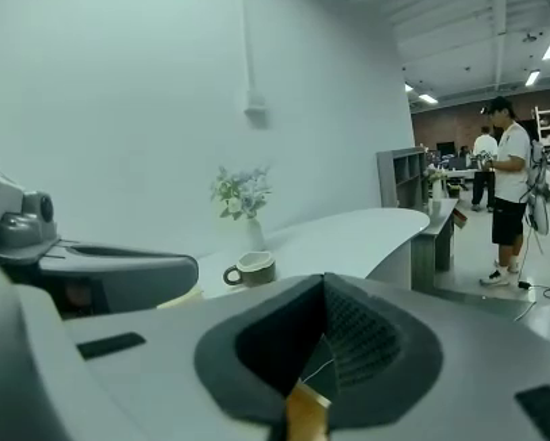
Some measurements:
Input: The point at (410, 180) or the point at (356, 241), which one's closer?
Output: the point at (356, 241)
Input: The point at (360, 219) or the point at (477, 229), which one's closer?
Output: the point at (360, 219)
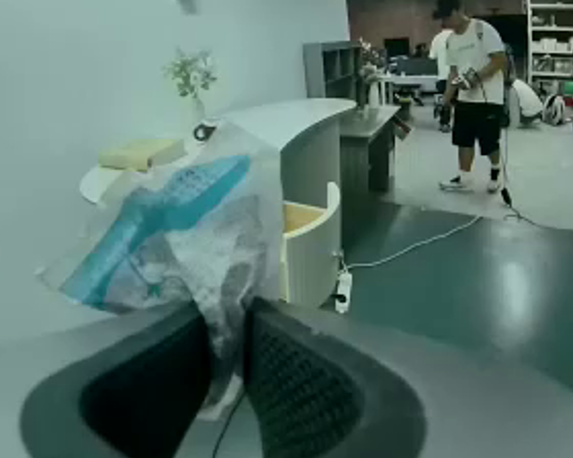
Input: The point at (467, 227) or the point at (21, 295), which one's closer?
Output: the point at (21, 295)
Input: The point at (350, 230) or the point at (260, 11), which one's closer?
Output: the point at (260, 11)
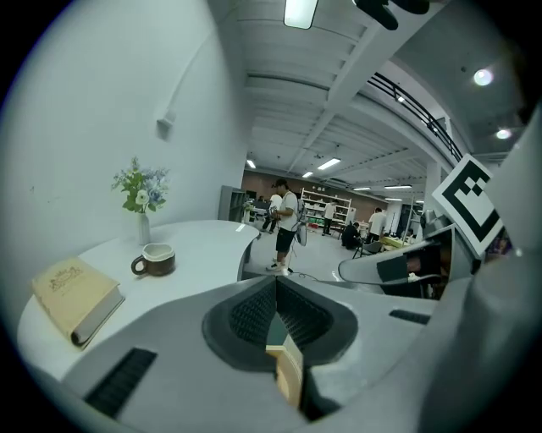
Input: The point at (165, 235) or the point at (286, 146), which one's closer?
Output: the point at (165, 235)
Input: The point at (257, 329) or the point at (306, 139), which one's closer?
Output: the point at (257, 329)
